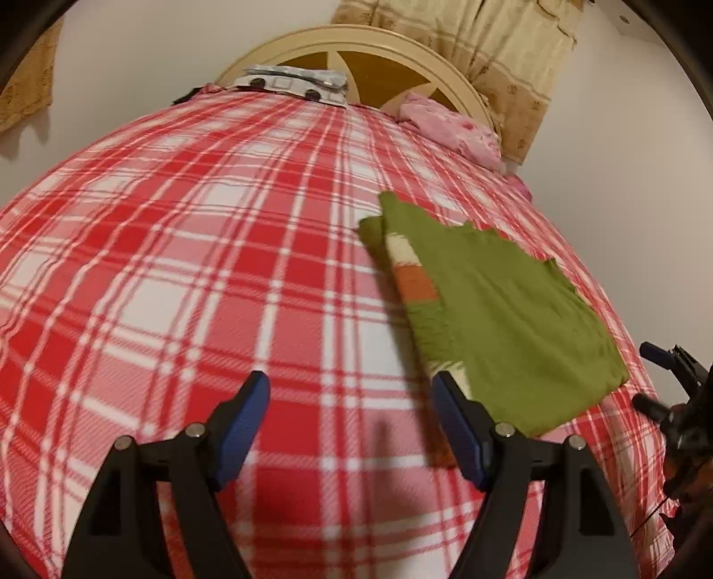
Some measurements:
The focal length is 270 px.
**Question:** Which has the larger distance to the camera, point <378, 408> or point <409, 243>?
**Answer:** Point <409, 243>

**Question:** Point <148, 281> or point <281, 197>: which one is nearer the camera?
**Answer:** Point <148, 281>

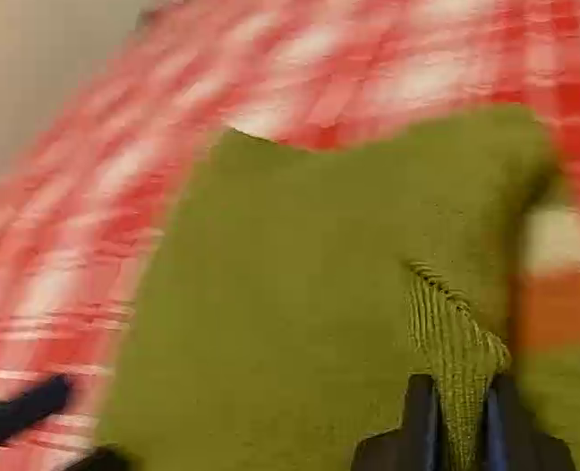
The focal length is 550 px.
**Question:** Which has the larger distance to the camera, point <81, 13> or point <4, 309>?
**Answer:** Point <81, 13>

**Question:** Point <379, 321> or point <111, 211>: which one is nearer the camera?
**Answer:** Point <379, 321>

